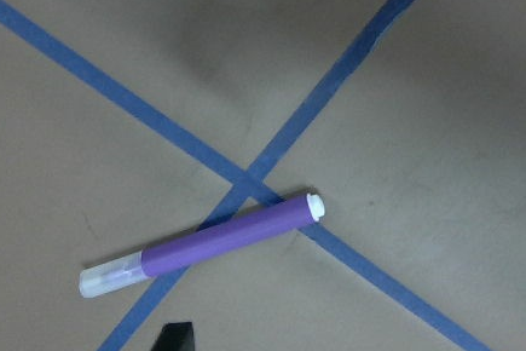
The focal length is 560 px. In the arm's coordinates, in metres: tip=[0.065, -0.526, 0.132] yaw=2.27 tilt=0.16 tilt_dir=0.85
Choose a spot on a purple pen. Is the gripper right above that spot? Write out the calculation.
Purple pen: pixel (300, 212)
Going straight down, the gripper lands at: (336, 175)
Error right in the picture ≈ -0.019 m
Error up in the picture ≈ -0.015 m
Picture right, in the arm's axes = (cos(yaw), sin(yaw)) = (cos(2.27), sin(2.27)) = (-0.644, 0.765)
Picture up, in the arm's axes = (-sin(yaw), cos(yaw)) = (-0.765, -0.644)
Move = error right * picture right + error up * picture up = -0.019 * (-0.644, 0.765) + (-0.015) * (-0.765, -0.644) = (0.024, -0.005) m
New position = tip + move = (0.065, -0.526) + (0.024, -0.005) = (0.089, -0.531) m
Distance to move = sqrt(0.024^2 + (-0.005)^2) = 0.025 m
Lined up (within 0.02 m)? 0.025 >= 0.02, so no
